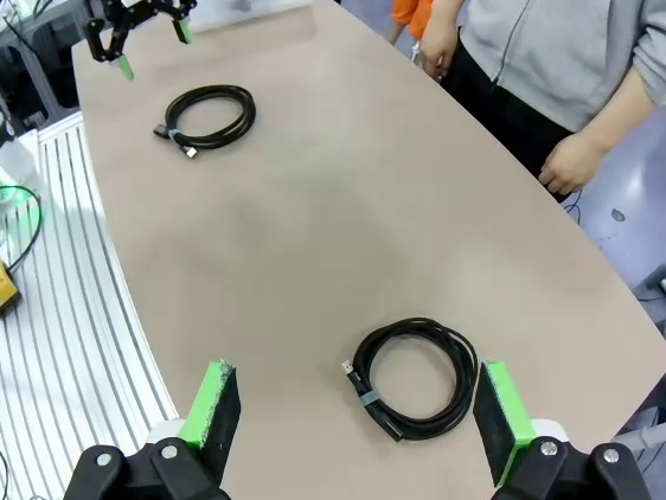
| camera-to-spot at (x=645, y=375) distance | 17.9 inches |
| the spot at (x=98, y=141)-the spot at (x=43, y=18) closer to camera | the spot at (x=98, y=141) |
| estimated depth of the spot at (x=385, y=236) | 21.6 inches |
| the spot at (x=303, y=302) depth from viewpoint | 19.5 inches |
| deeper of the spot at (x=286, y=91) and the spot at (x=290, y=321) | the spot at (x=286, y=91) |
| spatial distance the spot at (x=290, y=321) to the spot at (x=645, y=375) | 19.1 inches |
